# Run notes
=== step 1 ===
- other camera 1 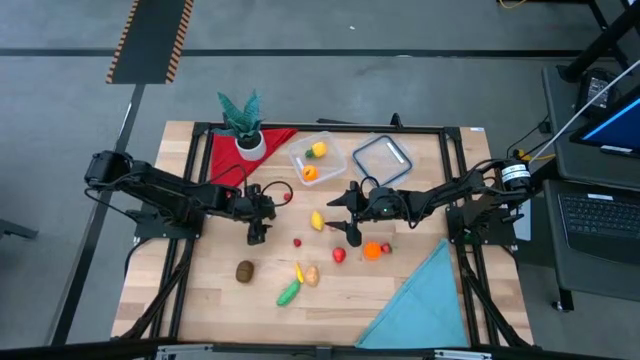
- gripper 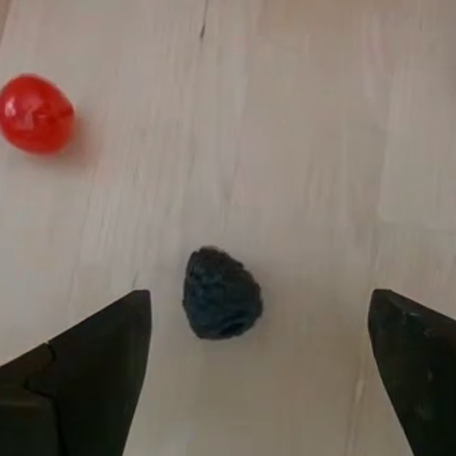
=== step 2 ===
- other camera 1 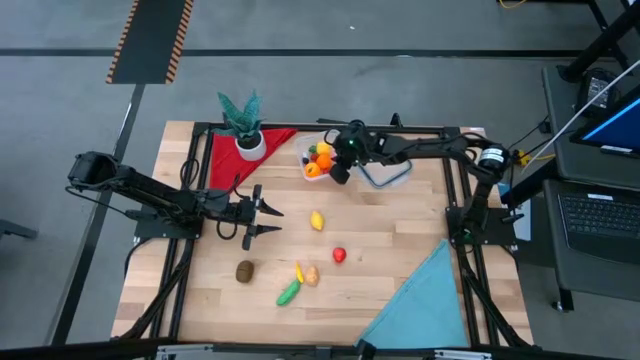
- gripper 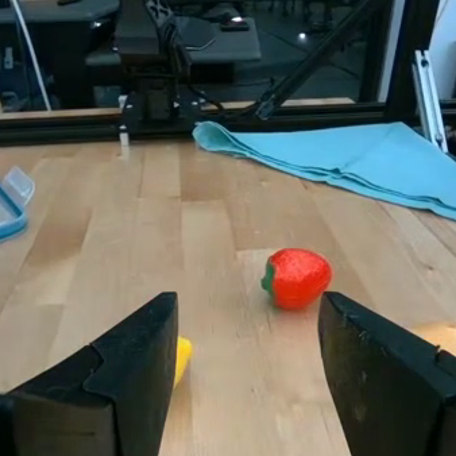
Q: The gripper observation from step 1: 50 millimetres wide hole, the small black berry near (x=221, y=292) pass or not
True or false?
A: True
